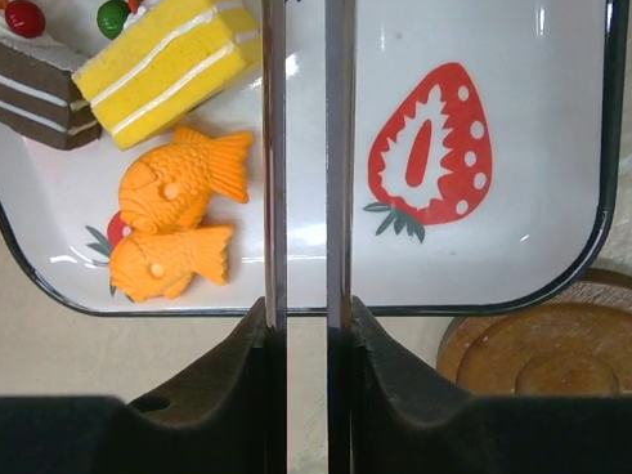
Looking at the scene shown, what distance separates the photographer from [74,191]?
24.1 cm

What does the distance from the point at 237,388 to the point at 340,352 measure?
3.3 cm

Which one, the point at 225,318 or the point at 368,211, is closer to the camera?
the point at 368,211

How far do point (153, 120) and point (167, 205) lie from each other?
3.5 cm

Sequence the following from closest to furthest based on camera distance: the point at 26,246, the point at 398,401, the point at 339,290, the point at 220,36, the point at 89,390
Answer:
the point at 398,401 → the point at 339,290 → the point at 220,36 → the point at 26,246 → the point at 89,390

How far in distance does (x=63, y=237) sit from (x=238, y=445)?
8.79 inches

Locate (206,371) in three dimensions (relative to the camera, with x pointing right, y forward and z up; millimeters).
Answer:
(-19, 89, -24)

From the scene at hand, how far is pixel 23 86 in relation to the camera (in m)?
0.194

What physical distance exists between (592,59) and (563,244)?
62mm

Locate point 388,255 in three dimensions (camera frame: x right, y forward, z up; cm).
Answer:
(3.0, 21.1, -0.8)

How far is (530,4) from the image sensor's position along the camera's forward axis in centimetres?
16.1

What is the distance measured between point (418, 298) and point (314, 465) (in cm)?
13.9

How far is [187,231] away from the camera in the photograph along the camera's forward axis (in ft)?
0.718

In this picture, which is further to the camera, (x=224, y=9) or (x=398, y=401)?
(x=224, y=9)

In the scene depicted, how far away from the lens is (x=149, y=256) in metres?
0.221

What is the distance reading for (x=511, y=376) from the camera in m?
0.217

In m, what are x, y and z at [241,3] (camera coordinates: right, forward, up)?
(-0.026, 0.178, 0.082)

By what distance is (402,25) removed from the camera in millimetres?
175

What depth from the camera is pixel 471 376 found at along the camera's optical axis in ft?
0.722

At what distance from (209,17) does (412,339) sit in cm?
15.7

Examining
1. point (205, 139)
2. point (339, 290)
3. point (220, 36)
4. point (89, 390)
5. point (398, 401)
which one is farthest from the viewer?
point (89, 390)

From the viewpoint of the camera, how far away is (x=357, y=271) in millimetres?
217

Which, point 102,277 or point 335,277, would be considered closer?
point 335,277
